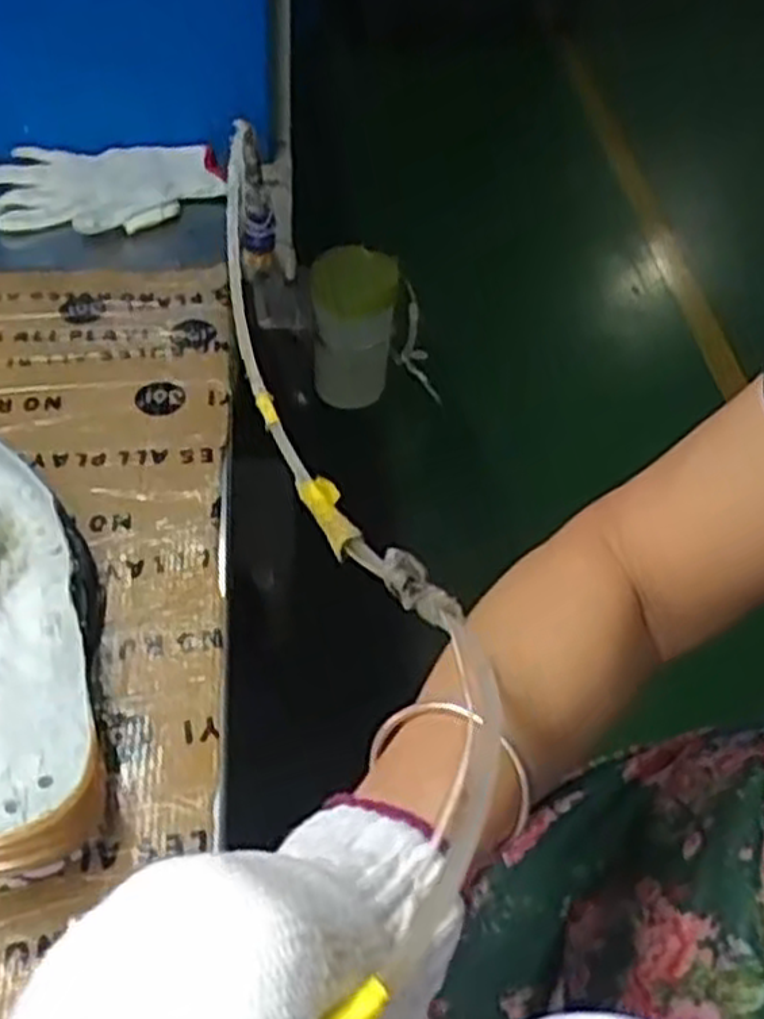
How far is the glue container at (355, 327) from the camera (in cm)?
86.2
